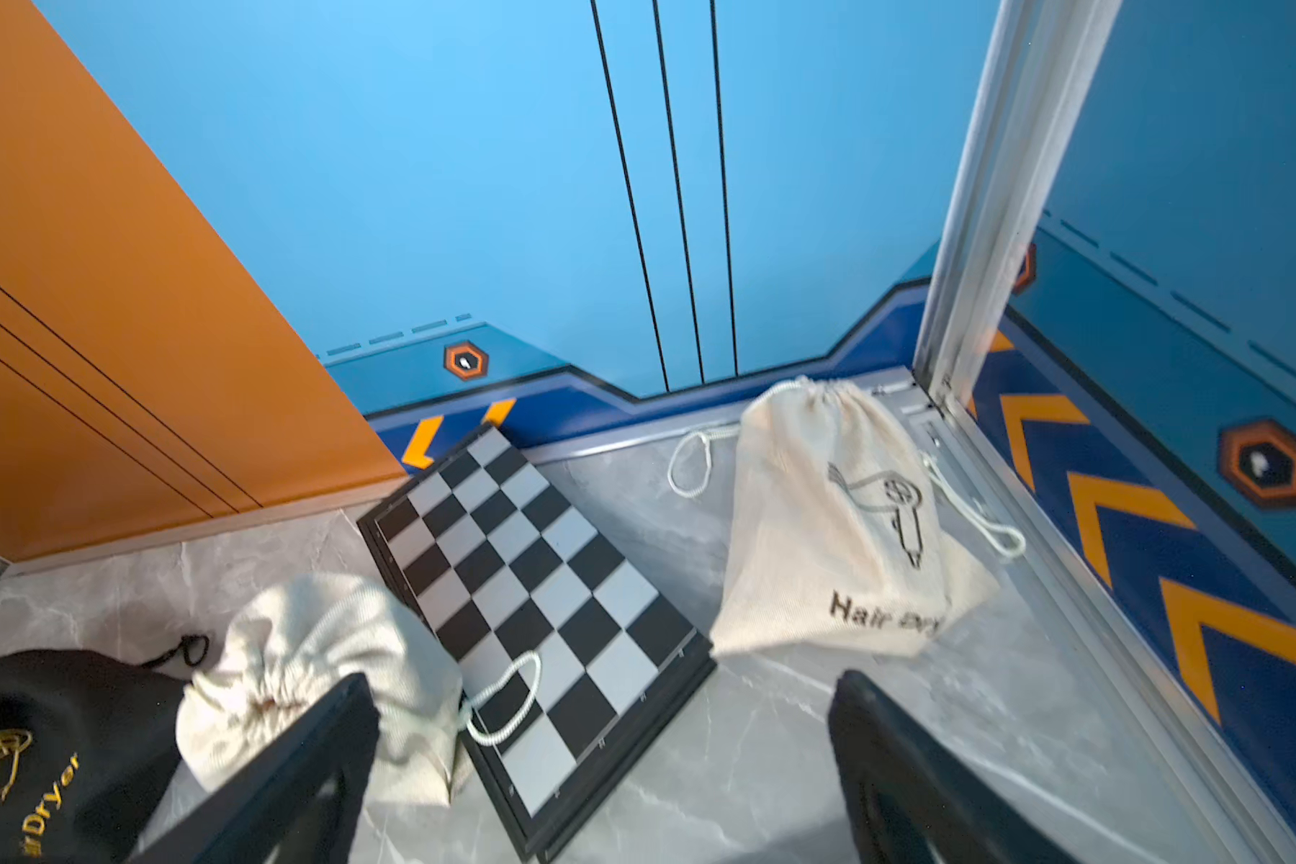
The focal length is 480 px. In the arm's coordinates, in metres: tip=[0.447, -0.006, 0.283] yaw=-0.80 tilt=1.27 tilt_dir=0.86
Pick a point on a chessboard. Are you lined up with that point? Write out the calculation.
Chessboard: at (484, 547)
Where the gripper would land if lowered vertically: (712, 855)
Offset right in the image: about -0.165 m
Offset up in the image: about 0.193 m
Image right, in the arm's axes = (cos(yaw), sin(yaw)) = (cos(-0.80), sin(-0.80)) = (0.697, -0.717)
Image up, in the arm's axes = (-sin(yaw), cos(yaw)) = (0.717, 0.697)
Move = offset right * image right + offset up * image up = -0.165 * (0.697, -0.717) + 0.193 * (0.717, 0.697) = (0.023, 0.253) m
New position = tip + move = (0.447, -0.006) + (0.023, 0.253) = (0.470, 0.247) m
Distance to move = sqrt(0.023^2 + 0.253^2) = 0.254 m
Lined up (within 0.02 m)? 0.254 >= 0.02, so no
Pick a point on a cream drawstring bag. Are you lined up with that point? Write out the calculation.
Cream drawstring bag: at (849, 571)
Where the gripper would land if lowered vertically: (712, 855)
Offset right in the image: about 0.104 m
Offset up in the image: about 0.120 m
Image right, in the arm's axes = (cos(yaw), sin(yaw)) = (cos(-0.80), sin(-0.80)) = (0.697, -0.717)
Image up, in the arm's axes = (-sin(yaw), cos(yaw)) = (0.717, 0.697)
Move = offset right * image right + offset up * image up = 0.104 * (0.697, -0.717) + 0.120 * (0.717, 0.697) = (0.159, 0.009) m
New position = tip + move = (0.447, -0.006) + (0.159, 0.009) = (0.606, 0.003) m
Distance to move = sqrt(0.159^2 + 0.009^2) = 0.159 m
Lined up (within 0.02 m)? 0.159 >= 0.02, so no
